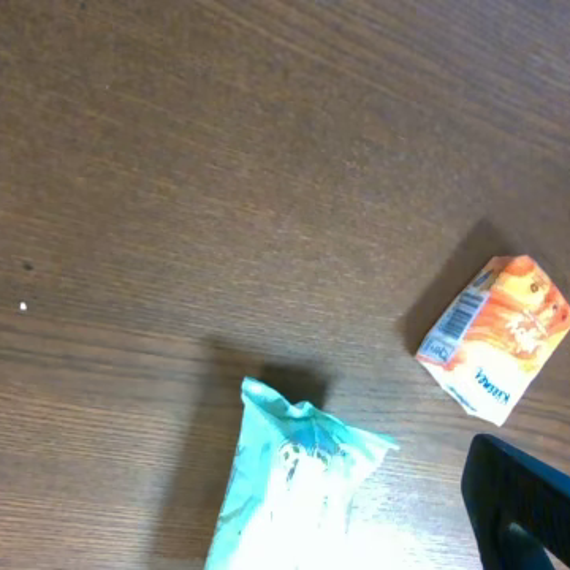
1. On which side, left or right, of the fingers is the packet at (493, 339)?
Right, no doubt.
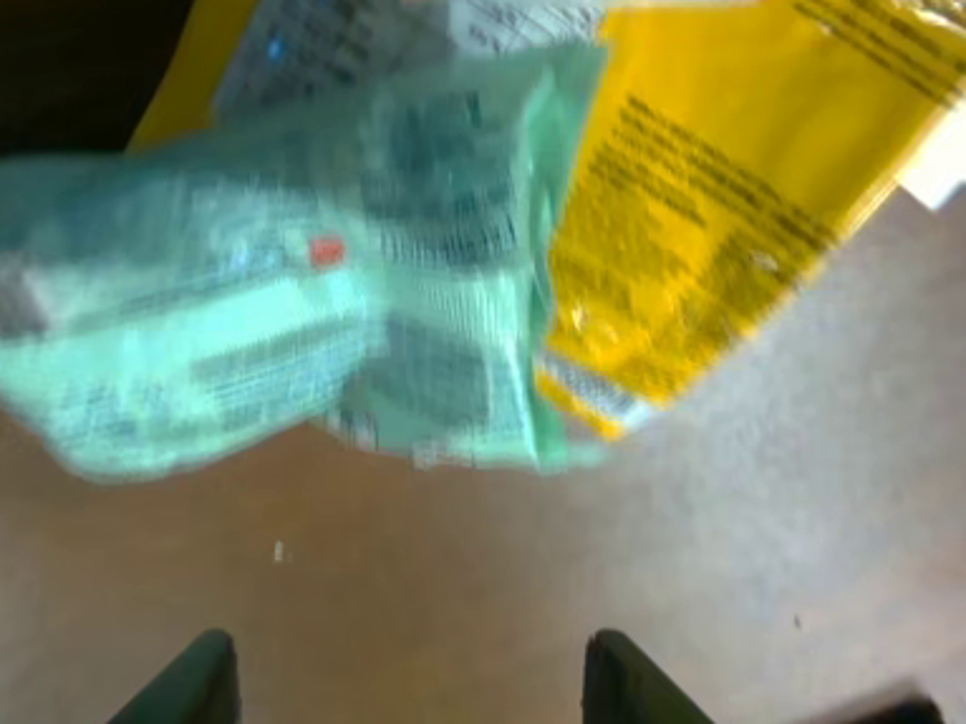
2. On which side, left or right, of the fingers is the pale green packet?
Left, no doubt.
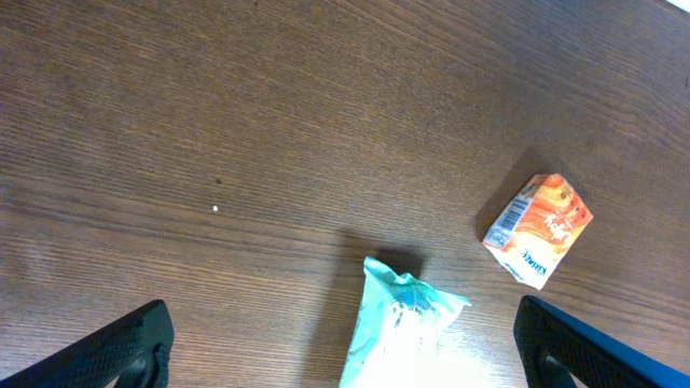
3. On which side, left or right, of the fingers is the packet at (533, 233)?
Right, no doubt.
